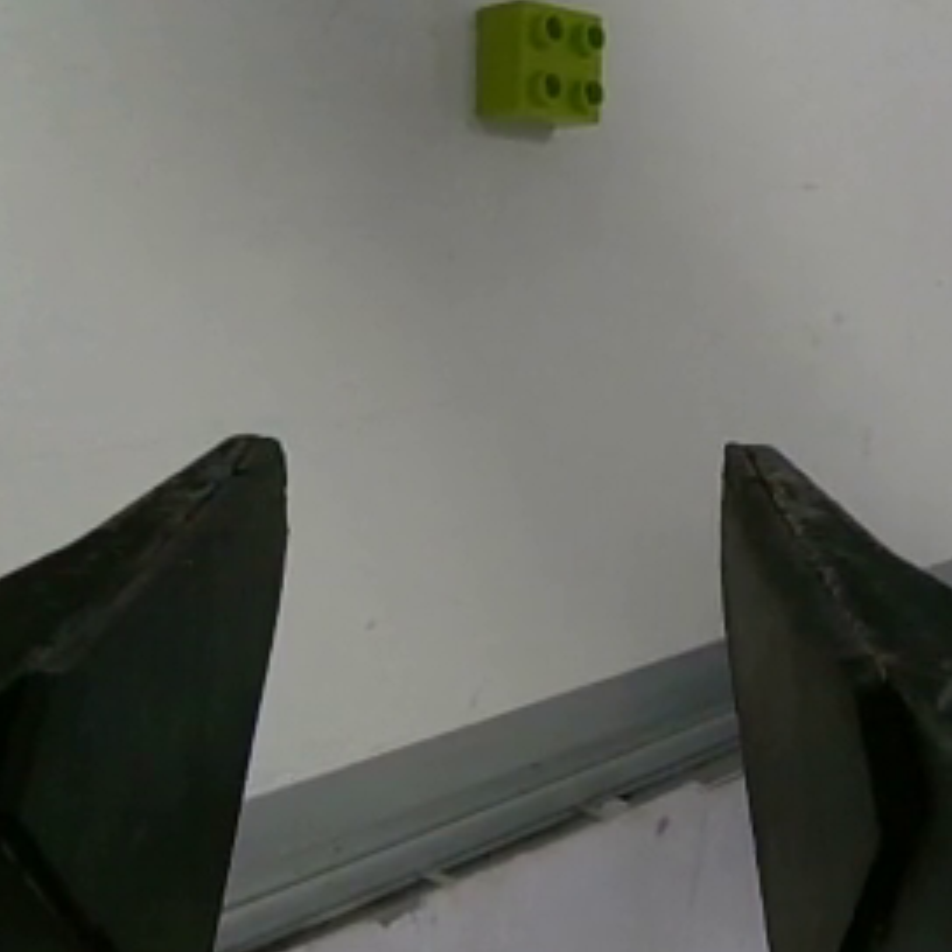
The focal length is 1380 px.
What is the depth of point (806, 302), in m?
0.501
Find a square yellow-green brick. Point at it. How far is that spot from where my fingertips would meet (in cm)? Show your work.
Where the fingertips would meet: at (498, 472), depth: about 14.9 cm
Square yellow-green brick: at (540, 43), depth: about 37.9 cm
Forward = object depth - fingertip depth = 37.9 - 14.9 = 23.0 cm
Right of the fingertips: about 0.3 cm
Down from the fingertips: about -9.2 cm
Distance = sqrt(forward^2 + right^2 + down^2) = sqrt(23.0^2 + 0.3^2 + (-9.2)^2) = 24.8 cm
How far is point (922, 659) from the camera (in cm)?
8.6
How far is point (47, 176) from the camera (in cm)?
30.4
